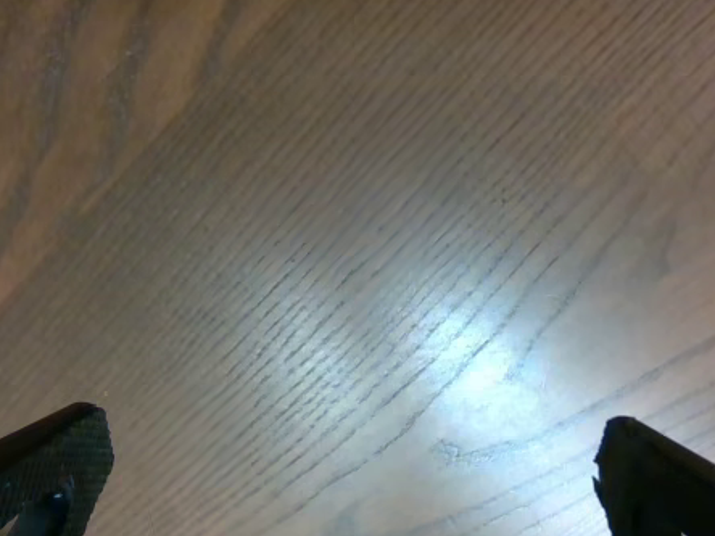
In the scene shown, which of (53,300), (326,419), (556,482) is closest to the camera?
(53,300)

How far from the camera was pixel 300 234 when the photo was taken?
0.20 m

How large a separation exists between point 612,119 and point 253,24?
131 millimetres

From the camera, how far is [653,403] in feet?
0.81

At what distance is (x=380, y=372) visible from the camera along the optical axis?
0.23 m

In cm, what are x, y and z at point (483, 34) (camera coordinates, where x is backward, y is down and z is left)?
(-17.5, -7.9, -4.3)

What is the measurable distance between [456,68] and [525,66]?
0.080ft

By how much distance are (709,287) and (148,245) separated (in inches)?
9.06

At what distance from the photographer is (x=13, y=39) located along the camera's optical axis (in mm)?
165

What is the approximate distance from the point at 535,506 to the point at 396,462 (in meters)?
0.08

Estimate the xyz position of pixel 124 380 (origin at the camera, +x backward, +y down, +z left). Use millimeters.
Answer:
(-220, 48, 99)

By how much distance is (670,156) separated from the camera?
0.647ft

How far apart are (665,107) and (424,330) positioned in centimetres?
12.4

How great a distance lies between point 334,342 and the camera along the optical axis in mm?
220

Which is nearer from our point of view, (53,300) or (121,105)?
(121,105)

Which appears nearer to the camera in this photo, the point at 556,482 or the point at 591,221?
the point at 591,221

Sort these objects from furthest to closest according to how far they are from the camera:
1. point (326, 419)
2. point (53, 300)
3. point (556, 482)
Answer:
point (556, 482)
point (326, 419)
point (53, 300)

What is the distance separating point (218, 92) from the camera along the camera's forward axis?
176 mm

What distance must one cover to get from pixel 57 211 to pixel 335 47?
0.384 feet

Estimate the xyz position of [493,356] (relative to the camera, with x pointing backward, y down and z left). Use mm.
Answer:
(-228, 38, -59)

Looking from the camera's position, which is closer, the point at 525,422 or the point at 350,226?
the point at 350,226

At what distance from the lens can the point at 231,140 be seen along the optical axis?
18.3 cm

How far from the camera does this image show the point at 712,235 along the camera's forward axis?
0.21 metres
